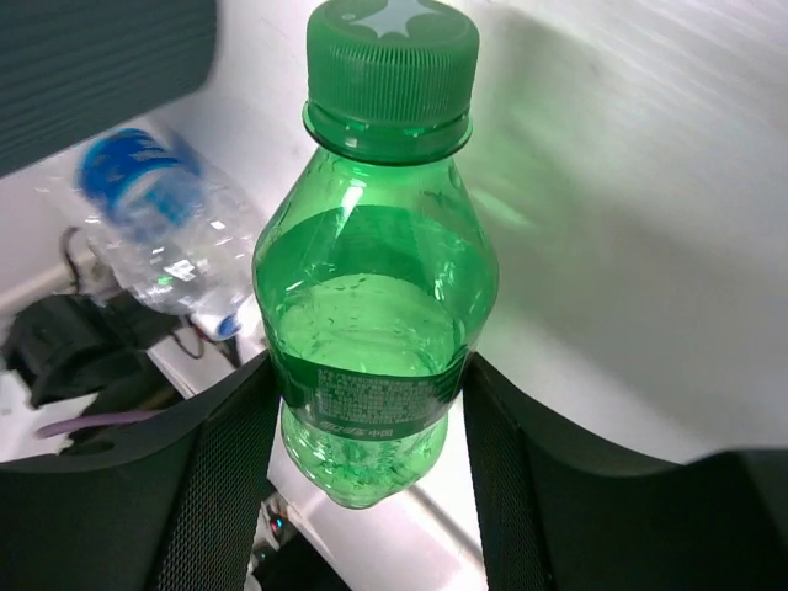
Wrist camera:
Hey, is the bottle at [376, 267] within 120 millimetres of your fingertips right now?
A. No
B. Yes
B
